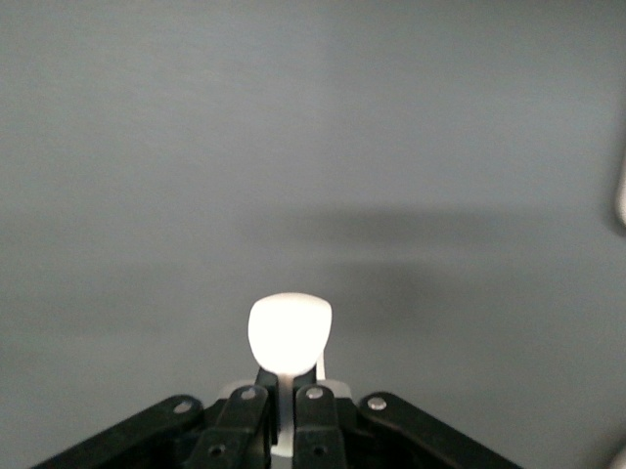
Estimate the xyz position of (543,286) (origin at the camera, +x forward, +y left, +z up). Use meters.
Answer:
(0.362, -0.219, -0.046)

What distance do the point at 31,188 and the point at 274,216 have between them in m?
0.21

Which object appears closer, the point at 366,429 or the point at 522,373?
the point at 366,429

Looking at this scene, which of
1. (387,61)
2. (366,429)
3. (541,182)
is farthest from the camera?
(541,182)

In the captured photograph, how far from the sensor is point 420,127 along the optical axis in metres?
0.32

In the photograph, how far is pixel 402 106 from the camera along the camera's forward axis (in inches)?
12.50

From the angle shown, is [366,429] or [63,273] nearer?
[366,429]

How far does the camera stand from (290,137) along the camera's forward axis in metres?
0.32

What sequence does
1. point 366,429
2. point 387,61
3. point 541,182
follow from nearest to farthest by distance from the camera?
point 366,429 → point 387,61 → point 541,182

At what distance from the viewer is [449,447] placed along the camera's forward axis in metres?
0.09

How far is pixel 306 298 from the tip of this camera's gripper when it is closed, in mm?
37

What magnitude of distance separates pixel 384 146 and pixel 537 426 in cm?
34.1

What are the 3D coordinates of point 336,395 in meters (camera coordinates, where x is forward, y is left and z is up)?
(0.136, -0.008, -0.057)

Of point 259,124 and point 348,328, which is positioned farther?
point 348,328

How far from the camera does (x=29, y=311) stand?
350 millimetres

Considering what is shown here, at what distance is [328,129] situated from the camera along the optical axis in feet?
1.05

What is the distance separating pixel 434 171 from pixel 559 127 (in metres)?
0.11

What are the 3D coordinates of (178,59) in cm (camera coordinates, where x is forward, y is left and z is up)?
(30.2, 11.0, 14.4)

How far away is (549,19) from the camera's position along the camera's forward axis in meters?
0.30

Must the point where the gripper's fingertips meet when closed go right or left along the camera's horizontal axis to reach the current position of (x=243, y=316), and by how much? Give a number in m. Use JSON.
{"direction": "left", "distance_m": 0.059}

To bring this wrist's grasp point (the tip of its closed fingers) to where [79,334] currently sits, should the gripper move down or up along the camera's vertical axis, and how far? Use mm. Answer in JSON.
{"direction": "down", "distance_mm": 29}

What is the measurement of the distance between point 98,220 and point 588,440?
545 millimetres

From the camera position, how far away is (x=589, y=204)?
0.34 metres

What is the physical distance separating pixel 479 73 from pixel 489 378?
29.3 centimetres

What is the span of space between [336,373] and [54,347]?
27.4 centimetres

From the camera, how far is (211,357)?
368 millimetres

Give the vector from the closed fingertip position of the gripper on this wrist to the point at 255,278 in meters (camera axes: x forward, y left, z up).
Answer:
(0.186, 0.045, 0.025)
